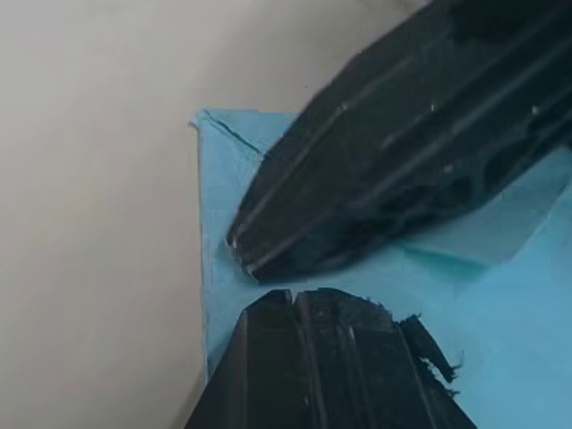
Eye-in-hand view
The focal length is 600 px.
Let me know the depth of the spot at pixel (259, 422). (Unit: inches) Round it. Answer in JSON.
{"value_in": 2}
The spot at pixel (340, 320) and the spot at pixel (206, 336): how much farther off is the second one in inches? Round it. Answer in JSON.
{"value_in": 1}
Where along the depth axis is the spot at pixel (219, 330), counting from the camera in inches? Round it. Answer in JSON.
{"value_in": 4}
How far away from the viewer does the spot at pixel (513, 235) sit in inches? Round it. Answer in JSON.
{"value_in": 4}
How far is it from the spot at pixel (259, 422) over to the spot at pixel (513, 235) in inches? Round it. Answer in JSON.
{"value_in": 3}
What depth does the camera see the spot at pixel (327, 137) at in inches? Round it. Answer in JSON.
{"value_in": 4}
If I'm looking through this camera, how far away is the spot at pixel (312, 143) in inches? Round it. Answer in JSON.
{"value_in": 4}
